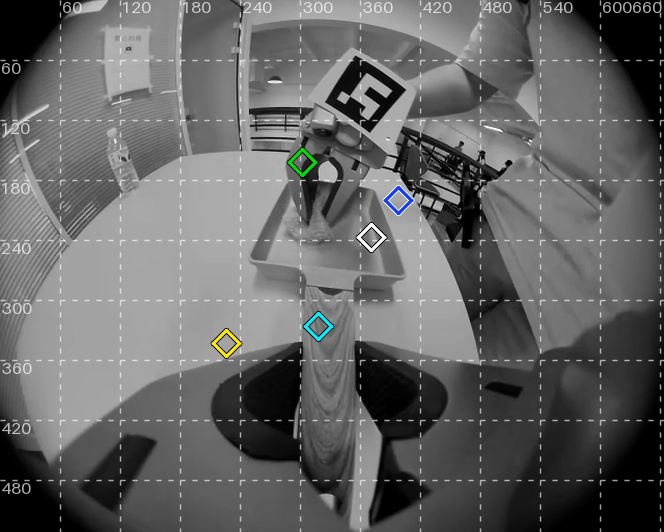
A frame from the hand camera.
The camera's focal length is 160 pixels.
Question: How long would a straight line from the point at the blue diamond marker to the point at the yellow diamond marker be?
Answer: 16.5 inches

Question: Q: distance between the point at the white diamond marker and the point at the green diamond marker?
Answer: 5.7 inches

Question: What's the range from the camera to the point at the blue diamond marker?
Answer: 13.6 inches

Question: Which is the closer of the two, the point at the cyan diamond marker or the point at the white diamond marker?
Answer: the point at the cyan diamond marker

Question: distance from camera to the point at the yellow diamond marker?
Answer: 4.8 inches

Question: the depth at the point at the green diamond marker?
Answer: 6.4 inches

